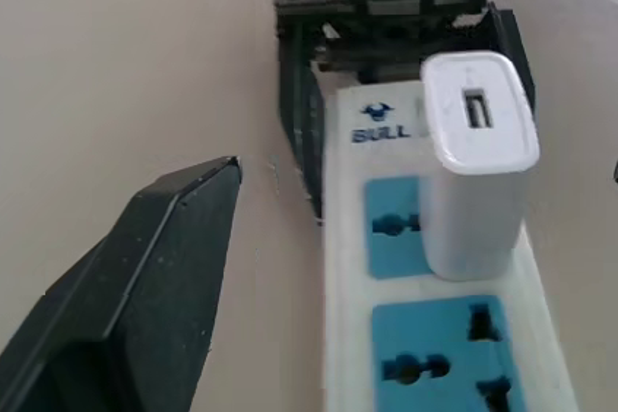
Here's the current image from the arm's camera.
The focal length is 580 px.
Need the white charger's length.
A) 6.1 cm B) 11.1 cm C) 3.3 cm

A

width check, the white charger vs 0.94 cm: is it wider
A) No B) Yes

B

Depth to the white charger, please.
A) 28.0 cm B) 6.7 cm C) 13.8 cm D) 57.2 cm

C

